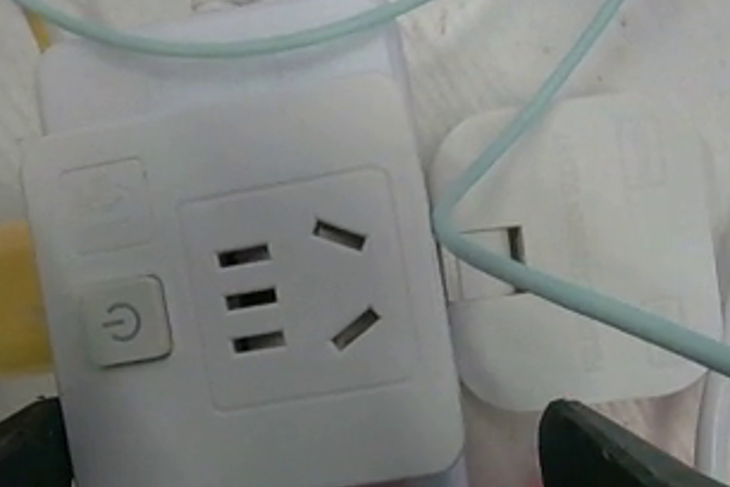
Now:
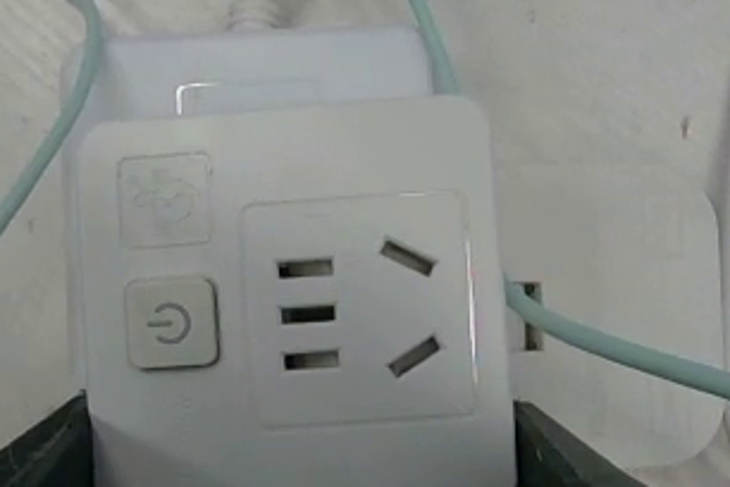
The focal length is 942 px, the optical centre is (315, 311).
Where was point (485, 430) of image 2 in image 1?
moved
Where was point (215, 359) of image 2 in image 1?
moved
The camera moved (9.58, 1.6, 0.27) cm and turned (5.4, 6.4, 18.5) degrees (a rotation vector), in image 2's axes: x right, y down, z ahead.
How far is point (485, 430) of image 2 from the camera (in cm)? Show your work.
Same point in image 1: it moved, so can't triangulate
Estimated depth ≈ 12.9 cm
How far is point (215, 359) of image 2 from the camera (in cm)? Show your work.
Same point in image 1: it moved, so can't triangulate
Estimated depth ≈ 13.2 cm
